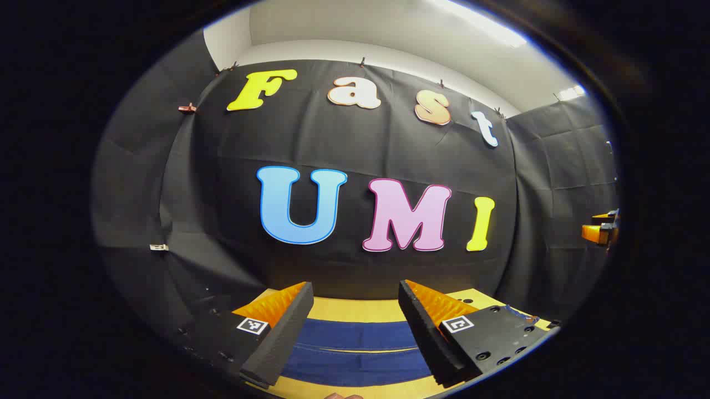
Along the camera's viewing axis, point 410,199 is 68.8 centimeters out.
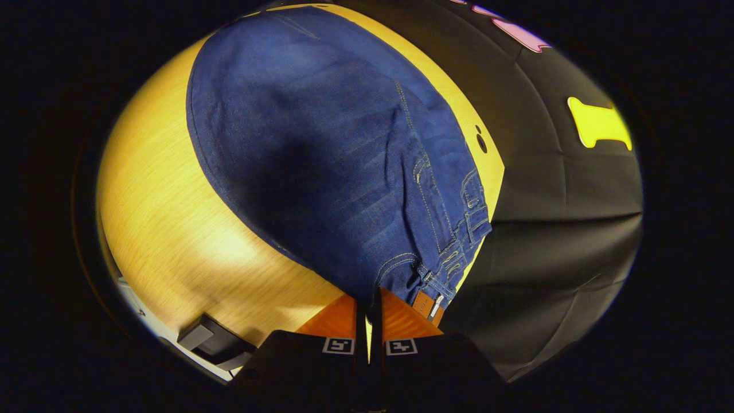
Along the camera's viewing axis, point 330,131 is 11.5 centimeters out.
